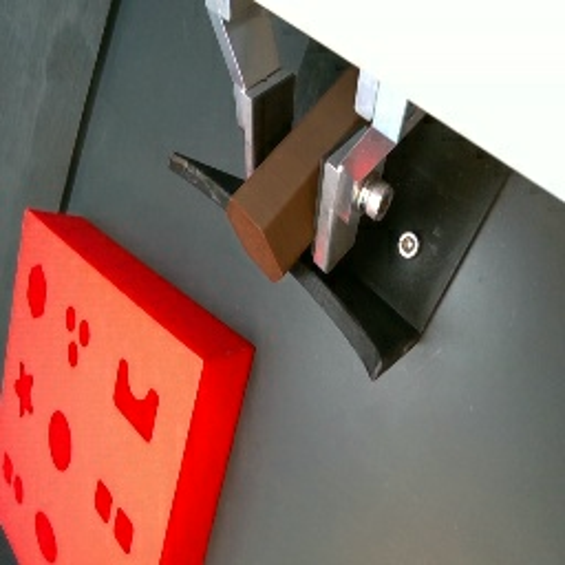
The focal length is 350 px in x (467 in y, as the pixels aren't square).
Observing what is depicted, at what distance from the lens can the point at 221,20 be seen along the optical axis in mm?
122

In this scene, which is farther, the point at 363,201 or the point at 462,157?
the point at 462,157

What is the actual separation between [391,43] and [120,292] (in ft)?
0.673

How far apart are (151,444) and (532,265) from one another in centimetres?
21.4

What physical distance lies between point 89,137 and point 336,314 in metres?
0.309

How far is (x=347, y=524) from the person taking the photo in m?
0.196

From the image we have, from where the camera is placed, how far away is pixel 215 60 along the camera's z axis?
0.248 metres

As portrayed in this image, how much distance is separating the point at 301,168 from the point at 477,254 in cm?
9.5

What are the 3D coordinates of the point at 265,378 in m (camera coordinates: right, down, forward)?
(-0.006, 0.046, 0.226)

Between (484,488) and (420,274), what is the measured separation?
80 mm

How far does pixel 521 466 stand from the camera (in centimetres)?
15.2

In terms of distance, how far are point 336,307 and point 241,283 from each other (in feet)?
0.365

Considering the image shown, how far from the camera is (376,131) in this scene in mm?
113

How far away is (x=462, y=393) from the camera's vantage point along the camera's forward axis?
16.5cm

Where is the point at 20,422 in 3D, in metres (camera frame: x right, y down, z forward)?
(-0.228, 0.092, 0.306)

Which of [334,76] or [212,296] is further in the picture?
[212,296]

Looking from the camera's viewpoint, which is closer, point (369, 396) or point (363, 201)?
point (363, 201)

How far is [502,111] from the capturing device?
0.061 meters

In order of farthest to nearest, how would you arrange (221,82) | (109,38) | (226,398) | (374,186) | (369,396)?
(109,38) > (221,82) > (226,398) > (369,396) > (374,186)

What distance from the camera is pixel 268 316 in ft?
0.737

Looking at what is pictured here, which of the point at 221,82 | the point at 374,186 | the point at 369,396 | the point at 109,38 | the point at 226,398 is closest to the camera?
the point at 374,186

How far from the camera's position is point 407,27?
68 mm

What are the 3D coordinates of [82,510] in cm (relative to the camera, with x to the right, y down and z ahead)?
(-14.2, 12.5, 25.2)
